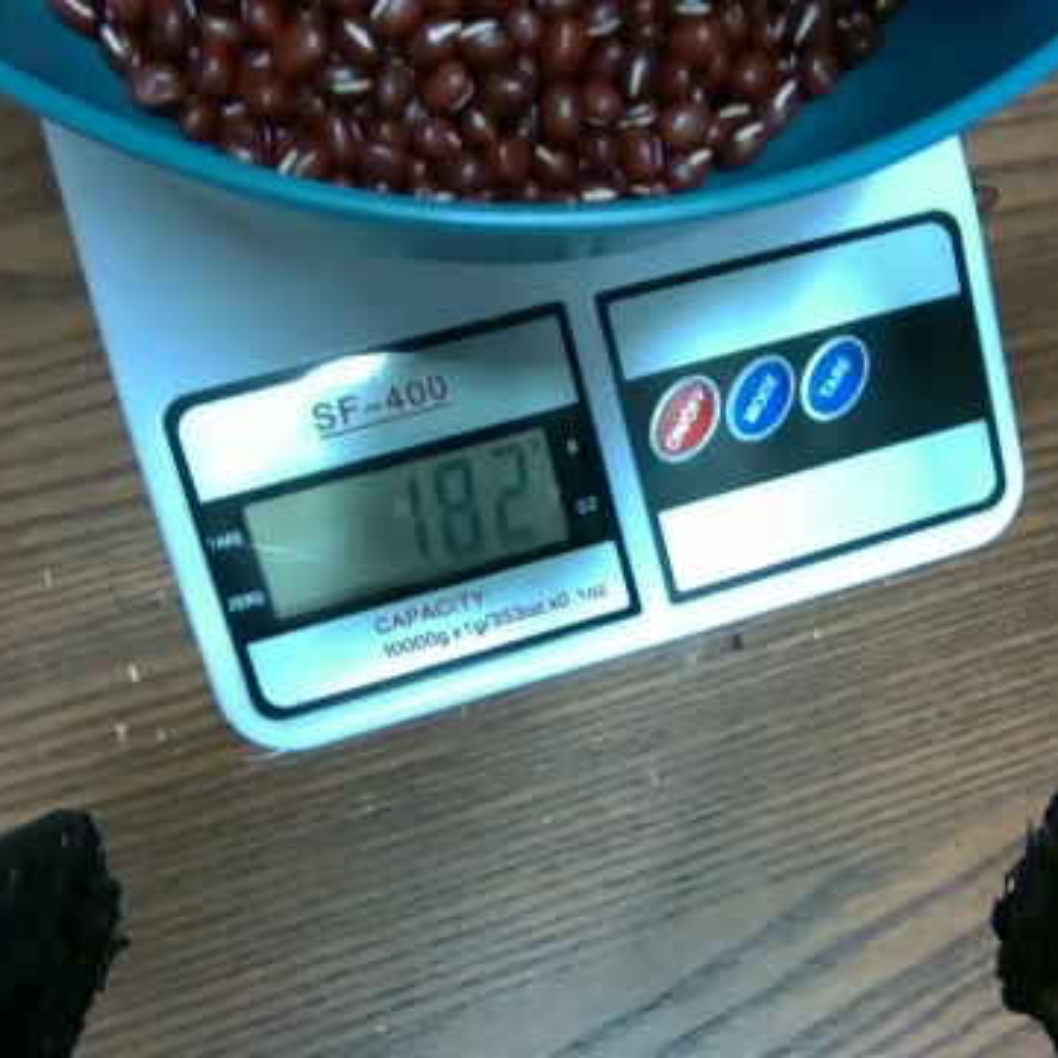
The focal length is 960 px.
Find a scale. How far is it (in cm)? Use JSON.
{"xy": [509, 468], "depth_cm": 16.3}
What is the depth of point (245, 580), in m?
0.159
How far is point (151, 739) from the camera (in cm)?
17.2
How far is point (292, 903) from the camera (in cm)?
17.5
